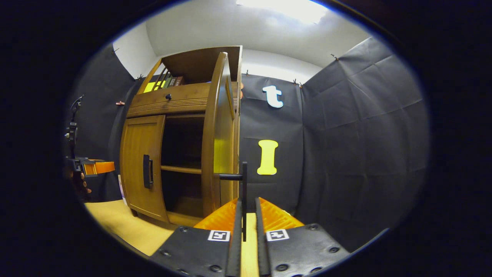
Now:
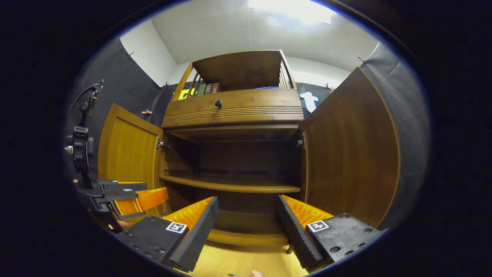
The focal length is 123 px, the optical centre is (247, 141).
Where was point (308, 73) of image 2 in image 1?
[279, 68]
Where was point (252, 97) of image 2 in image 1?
[196, 90]
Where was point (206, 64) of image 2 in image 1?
[173, 60]
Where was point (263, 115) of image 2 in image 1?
[201, 106]
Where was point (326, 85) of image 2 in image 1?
[294, 80]
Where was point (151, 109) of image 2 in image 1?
[124, 100]
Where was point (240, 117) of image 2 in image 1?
[182, 107]
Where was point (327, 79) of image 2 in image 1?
[296, 75]
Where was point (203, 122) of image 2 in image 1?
[155, 112]
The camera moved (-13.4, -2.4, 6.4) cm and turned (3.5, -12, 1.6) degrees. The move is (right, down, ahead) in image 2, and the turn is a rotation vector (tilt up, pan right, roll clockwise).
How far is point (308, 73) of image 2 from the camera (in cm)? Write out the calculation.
Match in image 1: (279, 68)
Lens distortion: too large to triangulate
Estimated depth ≈ 167.2 cm
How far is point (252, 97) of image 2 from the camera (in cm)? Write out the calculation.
Match in image 1: (196, 90)
Lens distortion: too large to triangulate
Estimated depth ≈ 40.3 cm
